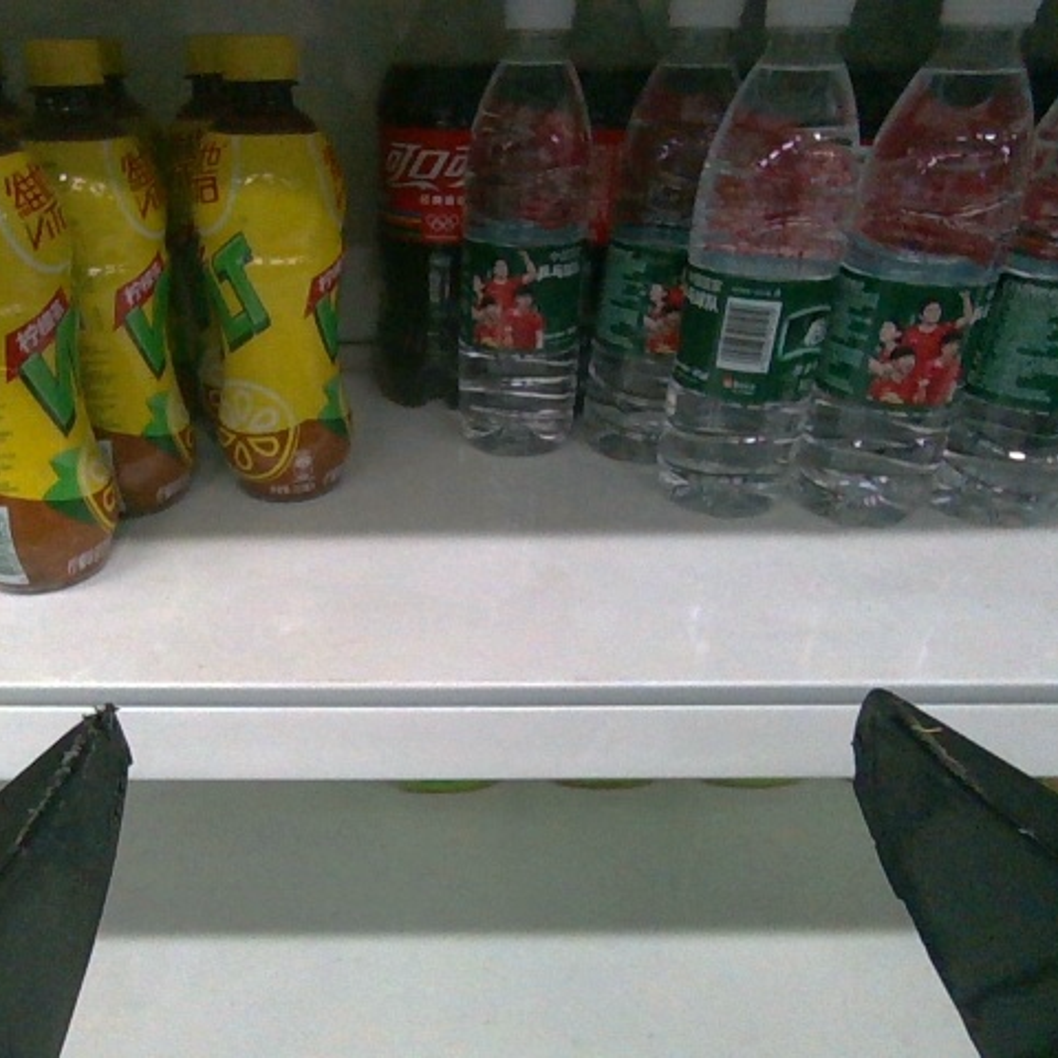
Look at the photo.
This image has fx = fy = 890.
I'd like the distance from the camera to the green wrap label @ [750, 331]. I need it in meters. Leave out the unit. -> 0.383
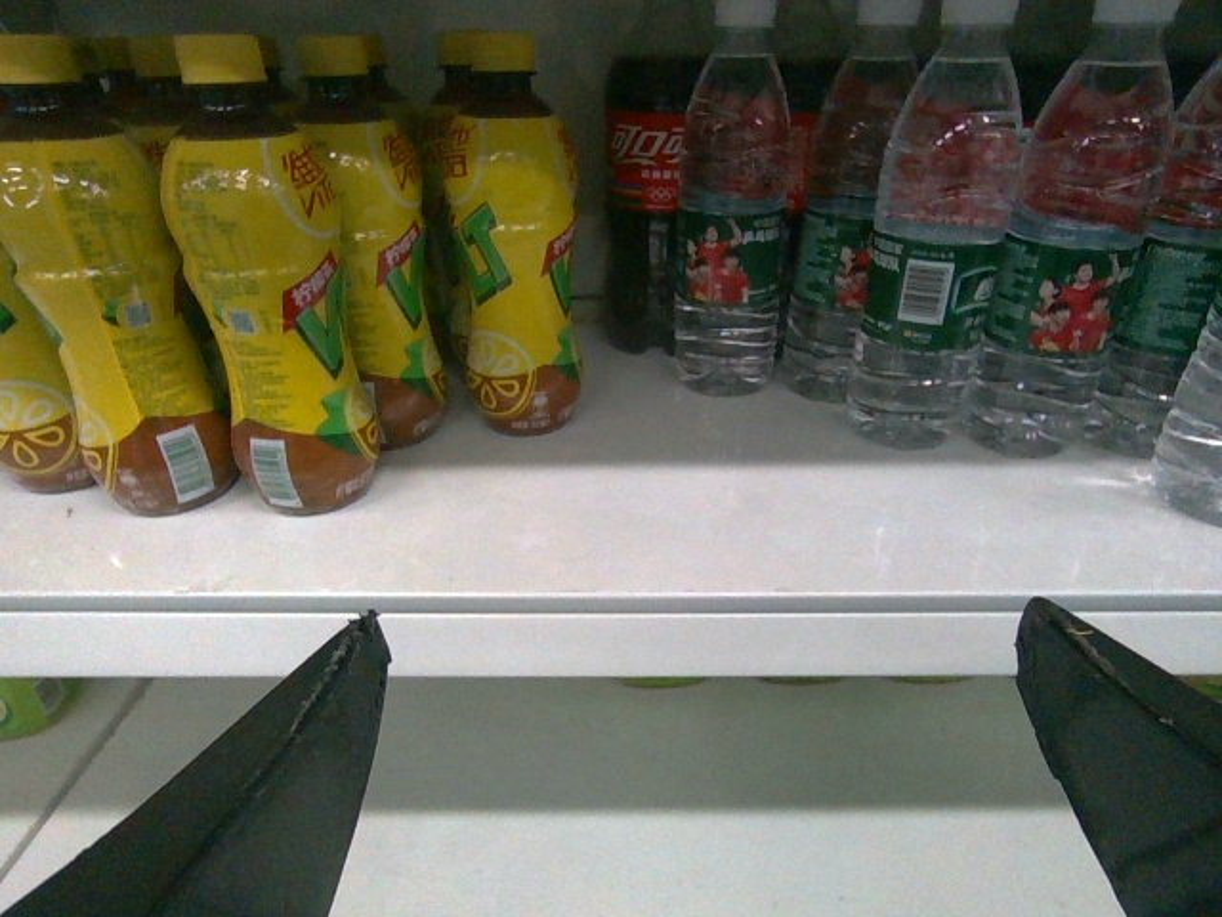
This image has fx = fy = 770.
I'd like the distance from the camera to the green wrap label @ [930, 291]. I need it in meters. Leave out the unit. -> 0.383
